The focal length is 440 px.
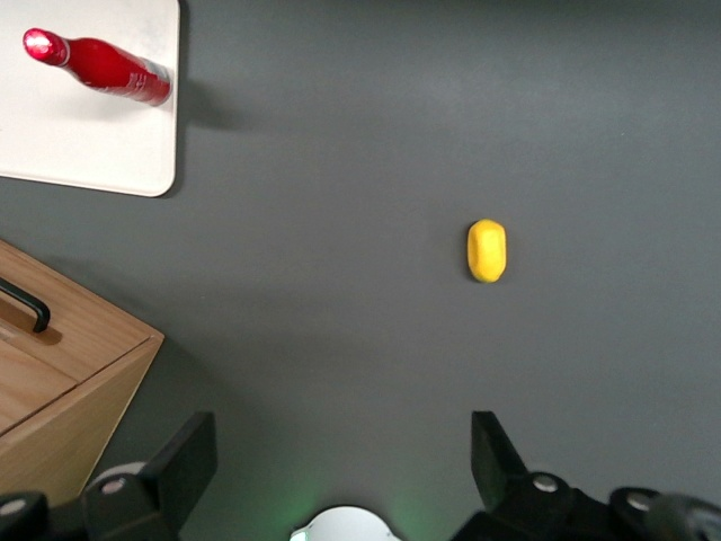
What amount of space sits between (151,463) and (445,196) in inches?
20.26

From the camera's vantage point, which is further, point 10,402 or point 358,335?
point 358,335

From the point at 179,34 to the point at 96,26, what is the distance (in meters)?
0.11

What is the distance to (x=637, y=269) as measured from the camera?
589mm

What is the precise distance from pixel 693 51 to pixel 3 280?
33.92 inches

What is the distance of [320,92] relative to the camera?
55.2cm

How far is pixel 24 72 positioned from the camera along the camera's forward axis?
560 mm

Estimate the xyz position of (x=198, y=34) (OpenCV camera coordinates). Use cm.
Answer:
(-21.0, -29.8, 54.1)

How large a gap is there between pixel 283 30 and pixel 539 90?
32.8 centimetres

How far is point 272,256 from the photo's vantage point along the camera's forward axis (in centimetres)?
60.4

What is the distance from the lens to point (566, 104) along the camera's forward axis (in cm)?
54.4

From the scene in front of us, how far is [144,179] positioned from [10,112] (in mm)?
195

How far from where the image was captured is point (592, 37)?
0.53 meters

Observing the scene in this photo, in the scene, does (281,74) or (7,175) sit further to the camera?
(7,175)

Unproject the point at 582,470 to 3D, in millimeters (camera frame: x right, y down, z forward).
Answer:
(336, 309, 665)

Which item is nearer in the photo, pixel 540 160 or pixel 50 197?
pixel 540 160

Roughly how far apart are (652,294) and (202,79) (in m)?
0.67

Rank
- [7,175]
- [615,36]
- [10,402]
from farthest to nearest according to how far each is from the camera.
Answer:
1. [7,175]
2. [615,36]
3. [10,402]

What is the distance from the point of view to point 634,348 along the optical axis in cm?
61.6

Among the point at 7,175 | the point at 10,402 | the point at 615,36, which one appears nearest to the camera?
the point at 10,402

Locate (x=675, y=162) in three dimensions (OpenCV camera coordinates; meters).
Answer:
(0.400, -0.140, 0.555)

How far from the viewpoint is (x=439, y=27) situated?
0.53 m

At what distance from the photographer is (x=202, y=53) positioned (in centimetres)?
54.6
